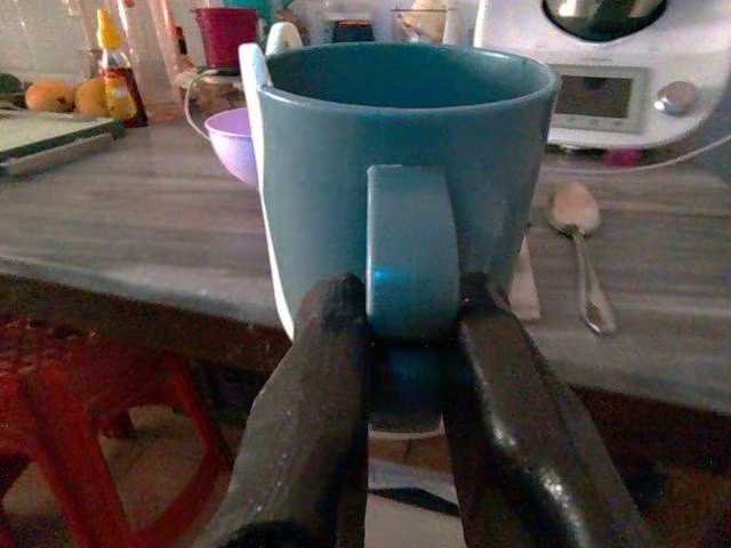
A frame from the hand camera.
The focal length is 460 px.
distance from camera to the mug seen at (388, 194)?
8.7 centimeters
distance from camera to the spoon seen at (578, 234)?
36.3 centimeters
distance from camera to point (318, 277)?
11.6 centimeters
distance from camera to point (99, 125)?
66.1 centimeters
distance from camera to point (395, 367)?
8.2 centimeters
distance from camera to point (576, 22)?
55.4 centimeters
